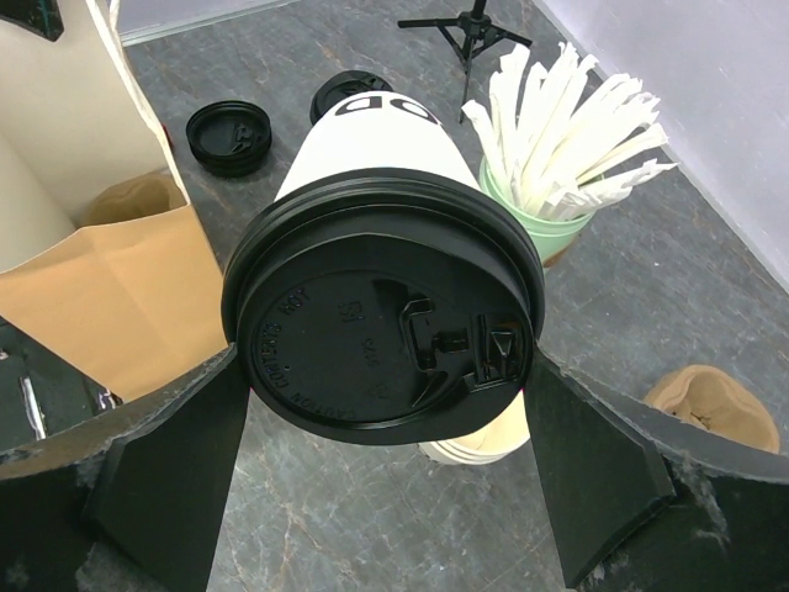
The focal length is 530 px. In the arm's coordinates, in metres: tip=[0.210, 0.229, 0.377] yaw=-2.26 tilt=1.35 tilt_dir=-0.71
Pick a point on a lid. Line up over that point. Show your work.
Lid: pixel (384, 305)
Spot straight below the gripper: (385, 357)
Error right in the image ~ -0.002 m
Error up in the image ~ 0.006 m
Image right, in the arm's axes = (cos(yaw), sin(yaw)) = (cos(-2.26), sin(-2.26)) = (-0.636, -0.772)
Image up, in the arm's axes = (-sin(yaw), cos(yaw)) = (0.772, -0.636)
Move = error right * image right + error up * image up = -0.002 * (-0.636, -0.772) + 0.006 * (0.772, -0.636) = (0.006, -0.002) m
New position = tip + move = (0.210, 0.229) + (0.006, -0.002) = (0.216, 0.227) m
Distance to move = sqrt(0.006**2 + (-0.002)**2) = 0.006 m
Lined up before moving (within 0.02 m)? 0.006 < 0.02, so yes
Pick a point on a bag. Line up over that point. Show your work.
Bag: pixel (75, 243)
Spot straight below the gripper: (385, 357)
Error right in the image ~ -0.147 m
Error up in the image ~ 0.092 m
Image right, in the arm's axes = (cos(yaw), sin(yaw)) = (cos(-2.26), sin(-2.26)) = (-0.636, -0.772)
Image up, in the arm's axes = (-sin(yaw), cos(yaw)) = (0.772, -0.636)
Move = error right * image right + error up * image up = -0.147 * (-0.636, -0.772) + 0.092 * (0.772, -0.636) = (0.165, 0.055) m
New position = tip + move = (0.210, 0.229) + (0.165, 0.055) = (0.375, 0.284) m
Distance to move = sqrt(0.165**2 + 0.055**2) = 0.174 m
Lined up before moving (within 0.02 m)? 0.174 >= 0.02, so no
